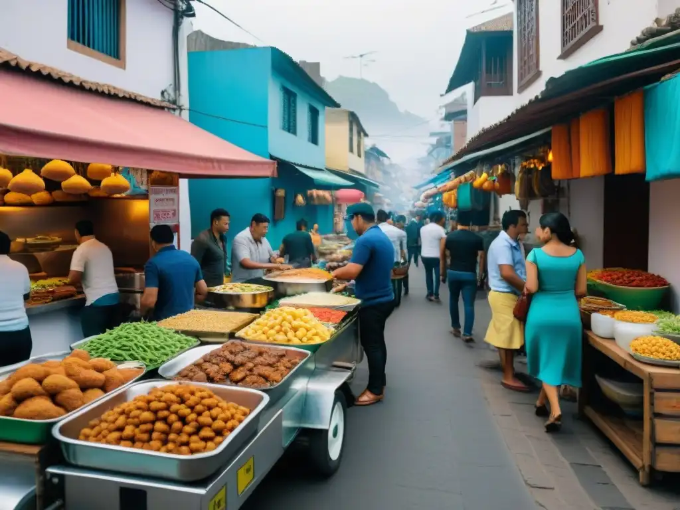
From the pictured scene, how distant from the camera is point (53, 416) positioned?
2.73 metres

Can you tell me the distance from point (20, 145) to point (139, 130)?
7.94ft

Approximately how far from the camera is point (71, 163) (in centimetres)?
725

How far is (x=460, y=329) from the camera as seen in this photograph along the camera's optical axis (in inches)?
380

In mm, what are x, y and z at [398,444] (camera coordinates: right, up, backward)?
(541, -1766, -4996)

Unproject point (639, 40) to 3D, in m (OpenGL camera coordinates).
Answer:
(2.74, 1.97, -4.91)

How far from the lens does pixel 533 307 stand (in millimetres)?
5340

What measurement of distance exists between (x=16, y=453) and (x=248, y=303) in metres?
3.57

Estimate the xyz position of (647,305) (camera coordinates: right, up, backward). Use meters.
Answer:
(3.20, -0.52, -5.57)

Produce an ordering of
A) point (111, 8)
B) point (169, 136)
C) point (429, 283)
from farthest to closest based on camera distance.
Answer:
point (429, 283) > point (111, 8) > point (169, 136)

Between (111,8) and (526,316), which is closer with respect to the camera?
(526,316)

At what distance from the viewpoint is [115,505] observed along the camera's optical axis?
2498mm

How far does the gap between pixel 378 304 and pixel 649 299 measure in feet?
9.22

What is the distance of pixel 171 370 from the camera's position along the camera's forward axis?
12.5ft

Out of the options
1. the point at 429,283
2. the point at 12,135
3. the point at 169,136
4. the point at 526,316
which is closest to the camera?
the point at 12,135

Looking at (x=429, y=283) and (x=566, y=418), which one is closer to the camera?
(x=566, y=418)

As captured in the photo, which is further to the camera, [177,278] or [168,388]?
[177,278]

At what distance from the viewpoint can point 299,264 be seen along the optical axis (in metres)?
10.2

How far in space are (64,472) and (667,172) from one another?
4463mm

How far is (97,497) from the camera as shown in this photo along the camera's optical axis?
2506mm

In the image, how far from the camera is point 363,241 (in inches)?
228

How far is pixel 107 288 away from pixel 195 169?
1.83m

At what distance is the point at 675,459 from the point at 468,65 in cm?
1917
